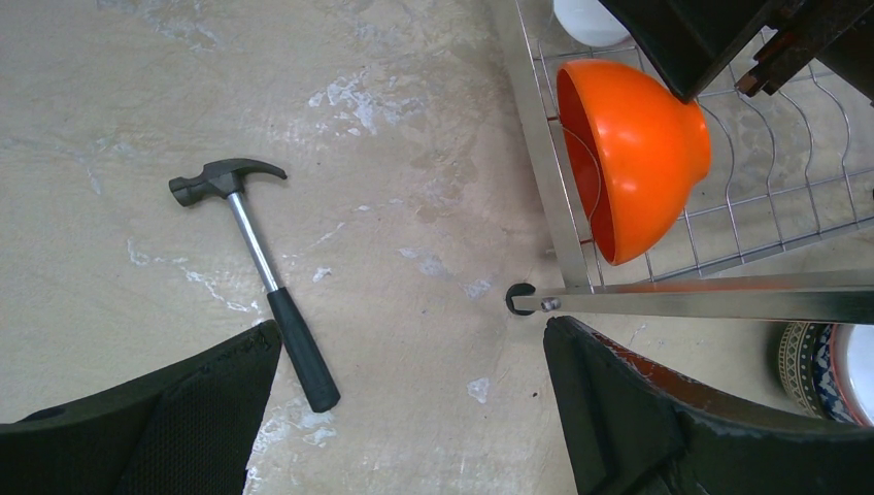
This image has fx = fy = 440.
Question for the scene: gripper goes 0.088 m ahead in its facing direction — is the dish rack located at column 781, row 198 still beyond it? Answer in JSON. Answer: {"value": true}
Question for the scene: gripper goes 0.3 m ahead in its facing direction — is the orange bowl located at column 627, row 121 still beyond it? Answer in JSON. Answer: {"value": false}
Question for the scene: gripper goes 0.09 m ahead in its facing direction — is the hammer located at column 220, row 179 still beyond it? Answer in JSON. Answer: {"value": true}
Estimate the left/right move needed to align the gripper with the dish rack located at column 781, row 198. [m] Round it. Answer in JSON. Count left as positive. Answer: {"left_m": -0.30}
